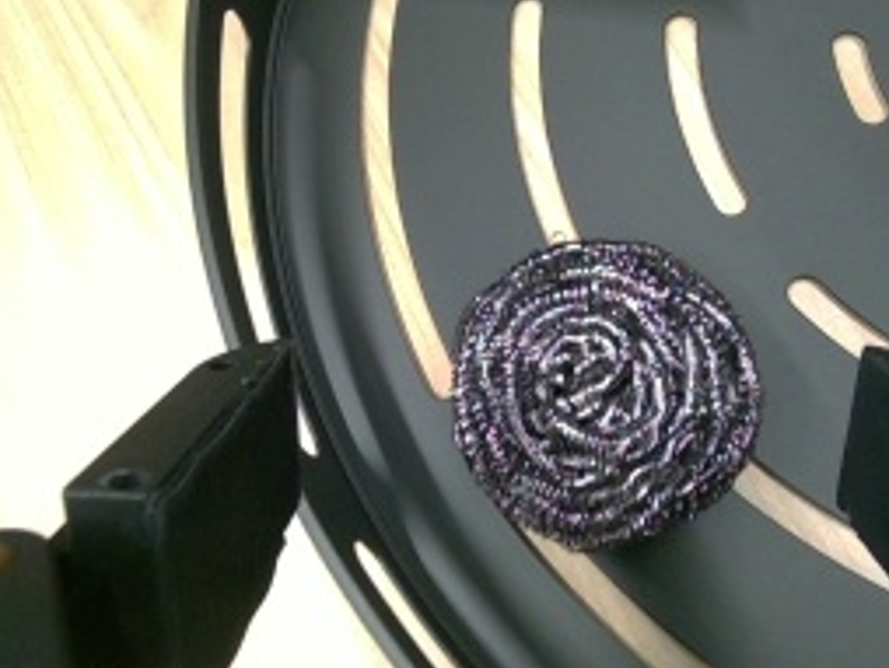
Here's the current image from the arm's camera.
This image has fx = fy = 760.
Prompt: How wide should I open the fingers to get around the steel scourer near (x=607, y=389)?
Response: 5.4 centimetres

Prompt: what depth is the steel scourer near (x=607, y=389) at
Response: 13.4 centimetres

